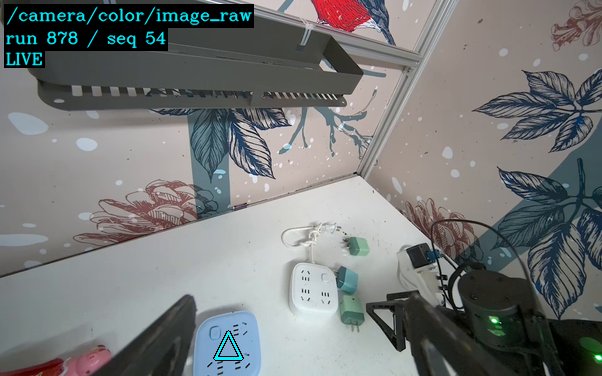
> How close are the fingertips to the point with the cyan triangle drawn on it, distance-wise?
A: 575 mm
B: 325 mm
B
